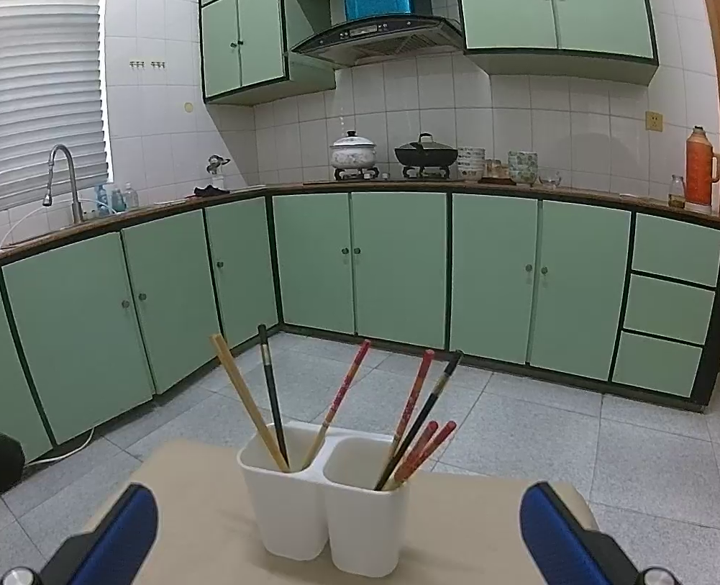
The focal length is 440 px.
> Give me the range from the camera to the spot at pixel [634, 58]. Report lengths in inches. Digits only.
50.3
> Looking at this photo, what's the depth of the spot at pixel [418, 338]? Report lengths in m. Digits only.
1.993
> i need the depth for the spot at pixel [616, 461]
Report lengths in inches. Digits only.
47.0
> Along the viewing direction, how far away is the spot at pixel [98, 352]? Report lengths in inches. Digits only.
55.5
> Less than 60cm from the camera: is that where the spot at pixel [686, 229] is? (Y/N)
N
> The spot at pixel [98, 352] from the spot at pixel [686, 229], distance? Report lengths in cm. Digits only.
220.1
